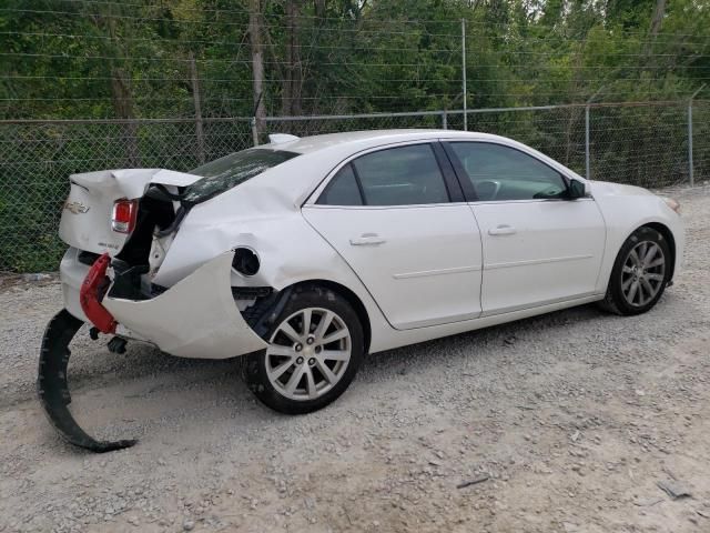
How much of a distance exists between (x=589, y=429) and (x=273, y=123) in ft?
21.4

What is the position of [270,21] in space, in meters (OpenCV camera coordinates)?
(-1.28, -3.69, 9.28)

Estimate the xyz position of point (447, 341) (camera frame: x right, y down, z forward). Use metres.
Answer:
(0.68, 0.55, 4.51)

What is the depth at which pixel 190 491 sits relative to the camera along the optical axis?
112 inches

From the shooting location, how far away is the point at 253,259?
322cm

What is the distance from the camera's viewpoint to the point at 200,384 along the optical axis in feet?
12.8

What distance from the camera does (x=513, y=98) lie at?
11500 millimetres

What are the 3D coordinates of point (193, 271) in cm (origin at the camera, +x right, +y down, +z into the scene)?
(-82, 3, 311)

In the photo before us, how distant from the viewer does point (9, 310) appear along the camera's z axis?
565cm

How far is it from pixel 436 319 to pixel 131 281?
1843 millimetres

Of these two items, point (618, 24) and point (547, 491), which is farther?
point (618, 24)

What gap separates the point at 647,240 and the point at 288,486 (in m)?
3.48

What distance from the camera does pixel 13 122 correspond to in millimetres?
6242

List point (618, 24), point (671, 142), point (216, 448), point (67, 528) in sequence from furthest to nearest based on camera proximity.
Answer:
point (618, 24) → point (671, 142) → point (216, 448) → point (67, 528)

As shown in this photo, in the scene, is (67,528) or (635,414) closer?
(67,528)

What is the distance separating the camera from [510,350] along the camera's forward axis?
431 centimetres

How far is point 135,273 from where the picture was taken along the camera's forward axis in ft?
11.0

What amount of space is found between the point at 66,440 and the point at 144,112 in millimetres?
6221

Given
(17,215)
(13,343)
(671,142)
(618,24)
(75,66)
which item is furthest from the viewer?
(618,24)

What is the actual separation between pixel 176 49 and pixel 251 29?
3.97 ft

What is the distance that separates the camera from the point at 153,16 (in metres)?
8.62

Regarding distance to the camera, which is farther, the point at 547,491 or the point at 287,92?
the point at 287,92

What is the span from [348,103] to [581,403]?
7218 mm
